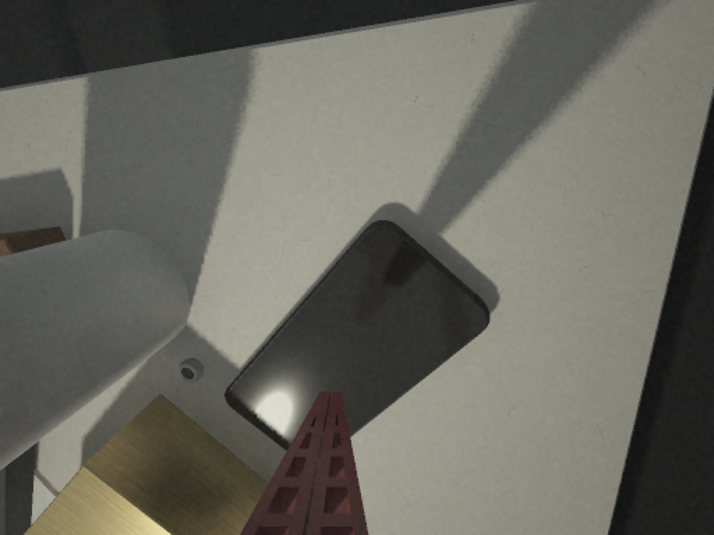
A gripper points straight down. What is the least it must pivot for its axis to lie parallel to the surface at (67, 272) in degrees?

0°.

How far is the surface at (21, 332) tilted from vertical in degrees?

0°.

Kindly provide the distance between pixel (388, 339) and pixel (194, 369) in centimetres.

12.1 cm.

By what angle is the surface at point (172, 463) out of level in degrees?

90°.

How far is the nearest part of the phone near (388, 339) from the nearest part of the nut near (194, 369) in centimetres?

1.9 cm.

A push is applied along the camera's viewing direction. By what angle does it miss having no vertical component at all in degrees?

68°.

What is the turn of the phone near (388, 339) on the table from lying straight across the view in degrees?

50°.

